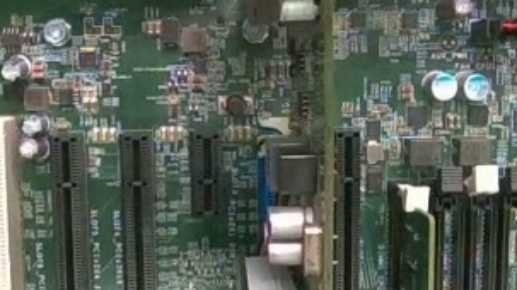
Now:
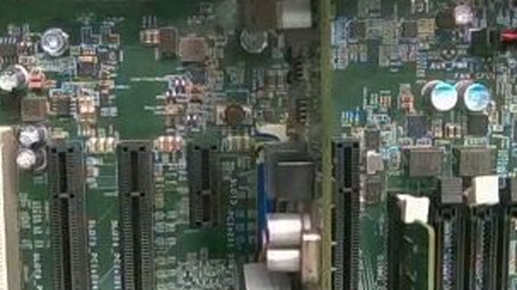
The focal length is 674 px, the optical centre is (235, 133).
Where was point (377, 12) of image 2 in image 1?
[378, 3]
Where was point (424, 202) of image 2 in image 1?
[424, 191]
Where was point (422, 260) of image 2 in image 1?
[422, 248]
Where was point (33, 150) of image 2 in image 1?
[35, 140]
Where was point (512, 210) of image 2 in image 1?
[512, 200]
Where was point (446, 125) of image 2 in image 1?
[446, 115]
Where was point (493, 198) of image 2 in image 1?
[493, 187]
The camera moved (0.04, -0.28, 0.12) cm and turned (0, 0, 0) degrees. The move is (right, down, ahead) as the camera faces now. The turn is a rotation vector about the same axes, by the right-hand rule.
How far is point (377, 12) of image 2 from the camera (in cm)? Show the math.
Match in image 1: (378, 3)
Lens distortion: small
Corrected for the turn = (378, 3) rotated by (0, 0, 0) degrees = (378, 3)
Shift in y = 3 - 12 = -9 px, too small to triangulate
Depth by eye ≈ 20.1 cm
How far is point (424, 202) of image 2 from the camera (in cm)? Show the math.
Match in image 1: (424, 191)
Lens distortion: small
Corrected for the turn = (424, 191) rotated by (0, 0, 0) degrees = (424, 191)
Shift in y = 191 - 202 = -11 px
Pixels from centre = 191 - 133 = 58 px
Depth = (focal length * move down - pixels from centre * move ahead) / shift = (674 * (-0.28) - 58 * 0.12) / (-11) = (-188.72 - 6.96) / (-11) = -195.68 / (-11) = 17.8 cm
